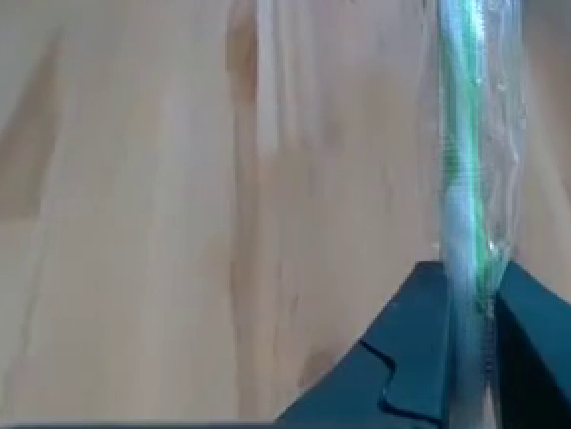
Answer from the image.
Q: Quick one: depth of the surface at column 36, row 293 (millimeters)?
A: 279 millimeters, roughly.
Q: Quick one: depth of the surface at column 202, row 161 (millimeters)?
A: 300 millimeters, roughly.
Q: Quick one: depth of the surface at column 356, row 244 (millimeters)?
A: 264 millimeters, roughly.
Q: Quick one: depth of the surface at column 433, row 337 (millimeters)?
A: 75 millimeters, roughly.
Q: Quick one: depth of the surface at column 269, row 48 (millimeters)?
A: 330 millimeters, roughly.
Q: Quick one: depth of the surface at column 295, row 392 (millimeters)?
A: 238 millimeters, roughly.
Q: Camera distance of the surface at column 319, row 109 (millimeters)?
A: Close to 305 millimeters.
